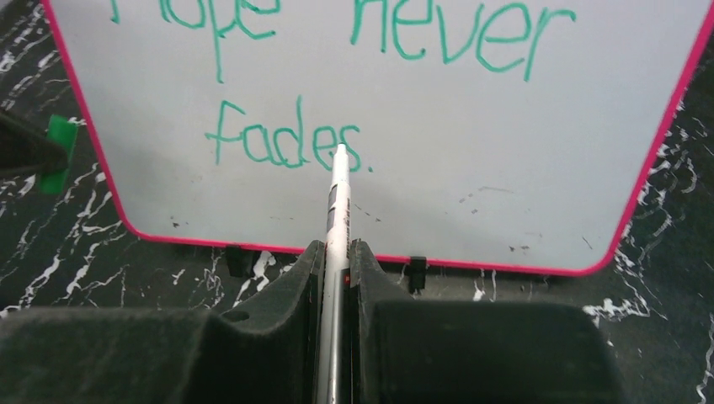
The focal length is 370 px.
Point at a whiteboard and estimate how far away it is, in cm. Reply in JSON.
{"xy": [494, 101], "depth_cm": 23.9}
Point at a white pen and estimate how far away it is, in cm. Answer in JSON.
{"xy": [328, 370], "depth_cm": 9.9}
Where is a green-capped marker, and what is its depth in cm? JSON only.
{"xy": [63, 130], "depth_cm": 18.8}
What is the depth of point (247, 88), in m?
0.256
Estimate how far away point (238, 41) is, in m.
0.241
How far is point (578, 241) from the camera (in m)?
0.281
